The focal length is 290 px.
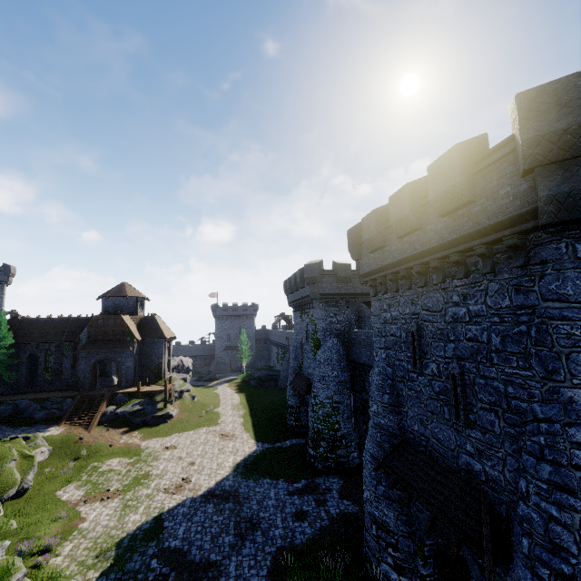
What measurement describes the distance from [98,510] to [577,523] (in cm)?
2361

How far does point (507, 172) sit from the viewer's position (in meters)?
7.69

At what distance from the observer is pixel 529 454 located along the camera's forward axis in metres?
7.48

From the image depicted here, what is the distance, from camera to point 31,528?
1623cm

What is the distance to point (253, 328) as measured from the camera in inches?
2958

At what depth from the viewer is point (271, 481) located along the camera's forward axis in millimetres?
21781

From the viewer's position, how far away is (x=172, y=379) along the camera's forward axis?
124 feet

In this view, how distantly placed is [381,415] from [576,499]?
8162mm

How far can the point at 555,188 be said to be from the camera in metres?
6.60

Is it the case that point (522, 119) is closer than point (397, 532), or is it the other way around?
point (522, 119)

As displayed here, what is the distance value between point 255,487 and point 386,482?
11506 millimetres

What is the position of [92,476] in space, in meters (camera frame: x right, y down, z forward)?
(-15.51, 14.52, 22.72)

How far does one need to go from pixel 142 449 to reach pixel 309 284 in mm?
21915

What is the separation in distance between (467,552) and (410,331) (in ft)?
24.5

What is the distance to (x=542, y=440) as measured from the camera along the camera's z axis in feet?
23.1

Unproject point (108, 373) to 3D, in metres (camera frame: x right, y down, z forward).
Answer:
(-27.04, 12.34, 43.16)

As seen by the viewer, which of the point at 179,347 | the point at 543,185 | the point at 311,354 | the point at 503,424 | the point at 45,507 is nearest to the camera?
the point at 543,185

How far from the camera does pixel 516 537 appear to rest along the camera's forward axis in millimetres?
7641

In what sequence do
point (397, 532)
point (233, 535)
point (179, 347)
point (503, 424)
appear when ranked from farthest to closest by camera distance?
1. point (179, 347)
2. point (233, 535)
3. point (397, 532)
4. point (503, 424)

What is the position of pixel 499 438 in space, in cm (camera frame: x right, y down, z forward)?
(613, 435, 851)

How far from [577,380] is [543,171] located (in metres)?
4.89

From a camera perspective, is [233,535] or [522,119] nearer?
[522,119]

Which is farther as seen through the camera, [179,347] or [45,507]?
[179,347]
